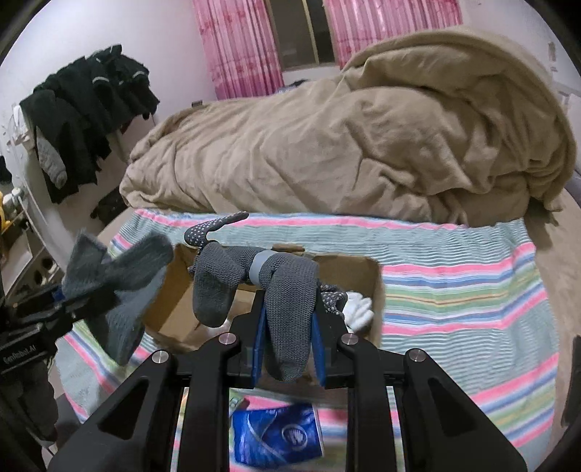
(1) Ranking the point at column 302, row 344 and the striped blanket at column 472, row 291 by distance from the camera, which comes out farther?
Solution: the striped blanket at column 472, row 291
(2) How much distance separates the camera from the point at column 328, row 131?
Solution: 12 inches
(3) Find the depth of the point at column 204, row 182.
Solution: 18 inches
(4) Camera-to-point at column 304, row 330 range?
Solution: 4 inches
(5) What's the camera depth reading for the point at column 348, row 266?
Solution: 8 inches
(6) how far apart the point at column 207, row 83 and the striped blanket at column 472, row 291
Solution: 125 inches
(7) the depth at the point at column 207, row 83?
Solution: 89 inches
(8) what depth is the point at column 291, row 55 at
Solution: 79 inches
